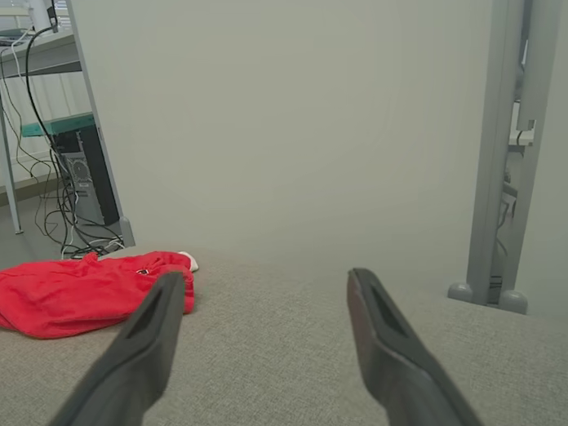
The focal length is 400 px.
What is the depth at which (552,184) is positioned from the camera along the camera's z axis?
0.57 metres

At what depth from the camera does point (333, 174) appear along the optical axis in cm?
74.6

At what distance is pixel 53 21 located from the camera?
128.9 cm

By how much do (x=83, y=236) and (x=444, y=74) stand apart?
68.13 inches

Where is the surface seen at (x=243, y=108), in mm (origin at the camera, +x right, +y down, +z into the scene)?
(-82, -206, 817)

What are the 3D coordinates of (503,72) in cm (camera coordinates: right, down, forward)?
(28.8, -18.5, 56.0)

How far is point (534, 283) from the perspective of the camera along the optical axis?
0.62 m

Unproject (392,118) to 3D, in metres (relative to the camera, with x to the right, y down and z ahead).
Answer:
(0.169, -0.146, 0.655)

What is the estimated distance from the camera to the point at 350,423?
9.78 inches

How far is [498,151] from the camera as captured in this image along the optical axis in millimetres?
593

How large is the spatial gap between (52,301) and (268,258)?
553mm

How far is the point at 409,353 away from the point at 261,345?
0.28 m

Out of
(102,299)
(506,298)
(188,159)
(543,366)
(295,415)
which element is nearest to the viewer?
(295,415)

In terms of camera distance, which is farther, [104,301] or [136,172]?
[136,172]

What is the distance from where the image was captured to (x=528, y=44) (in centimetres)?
54.0

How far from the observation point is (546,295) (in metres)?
0.61

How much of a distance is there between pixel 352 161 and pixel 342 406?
51.0 centimetres

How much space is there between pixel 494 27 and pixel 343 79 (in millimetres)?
222

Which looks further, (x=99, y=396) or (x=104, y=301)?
(x=104, y=301)

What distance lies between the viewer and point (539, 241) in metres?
0.60

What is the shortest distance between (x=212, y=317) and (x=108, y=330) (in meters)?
0.10

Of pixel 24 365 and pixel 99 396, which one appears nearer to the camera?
pixel 99 396

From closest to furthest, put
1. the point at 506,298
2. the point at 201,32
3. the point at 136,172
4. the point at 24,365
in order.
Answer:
1. the point at 24,365
2. the point at 506,298
3. the point at 201,32
4. the point at 136,172
